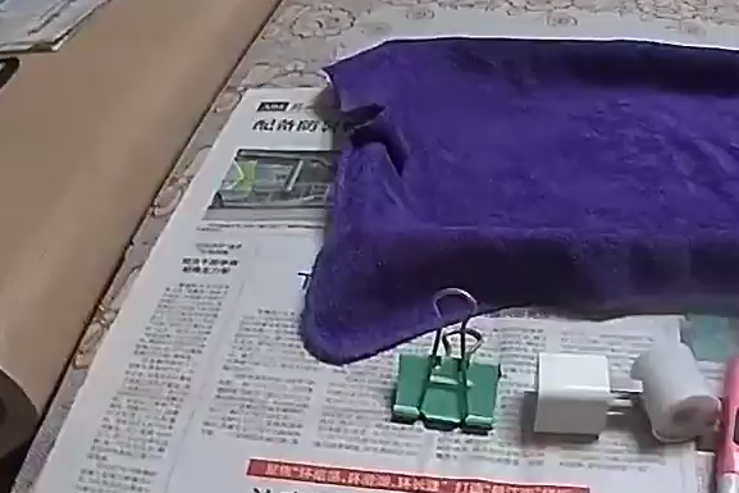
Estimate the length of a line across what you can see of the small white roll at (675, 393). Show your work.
Actual size ≈ 4.2 cm
Opposite edges: (658, 345), (693, 439)
Size in pixels = √((693 − 658)² + (439 − 345)²) = 100 px
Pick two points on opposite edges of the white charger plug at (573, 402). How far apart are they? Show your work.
Actual size ≈ 3.4 cm
Opposite edges: (571, 437), (576, 352)
Size in pixels = √((576 − 571)² + (437 − 352)²) = 85 px
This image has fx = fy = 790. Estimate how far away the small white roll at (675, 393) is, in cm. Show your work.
Depth = focal length × actual size / size in pixels = 790 × 4.2 / 100 = 33.2 cm
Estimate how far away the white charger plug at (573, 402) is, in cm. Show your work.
Depth = focal length × actual size / size in pixels = 790 × 3.4 / 85 = 31.6 cm
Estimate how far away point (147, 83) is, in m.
0.449
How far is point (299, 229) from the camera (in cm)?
41.0
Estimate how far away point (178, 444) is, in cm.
31.2
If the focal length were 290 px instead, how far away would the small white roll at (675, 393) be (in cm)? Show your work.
Depth = focal length × actual size / size in pixels = 290 × 4.2 / 100 = 12.2 cm
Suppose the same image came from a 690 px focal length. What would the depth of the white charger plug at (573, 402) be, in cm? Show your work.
Depth = focal length × actual size / size in pixels = 690 × 3.4 / 85 = 27.6 cm
